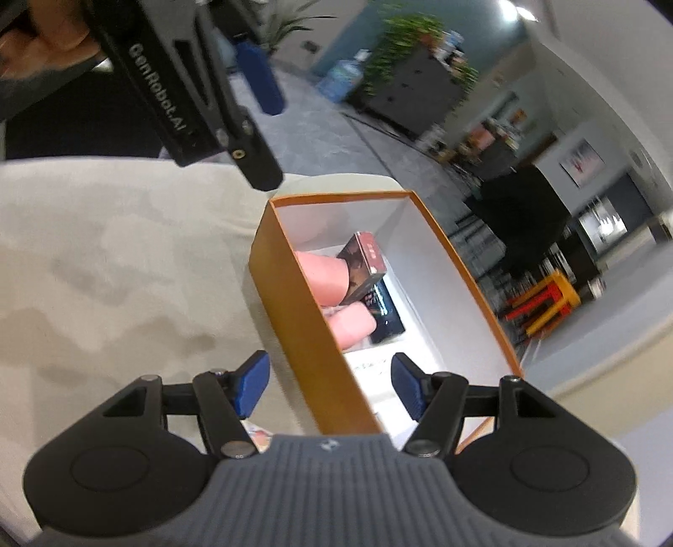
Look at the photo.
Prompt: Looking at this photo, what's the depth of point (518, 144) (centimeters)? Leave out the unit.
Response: 476.7

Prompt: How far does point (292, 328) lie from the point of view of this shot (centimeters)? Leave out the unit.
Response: 30.1

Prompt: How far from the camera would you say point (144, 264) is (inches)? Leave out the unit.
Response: 11.3

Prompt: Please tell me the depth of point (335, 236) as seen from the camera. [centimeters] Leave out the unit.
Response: 43.1

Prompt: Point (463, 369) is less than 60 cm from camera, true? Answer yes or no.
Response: yes

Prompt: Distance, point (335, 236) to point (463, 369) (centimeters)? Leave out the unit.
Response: 25.4

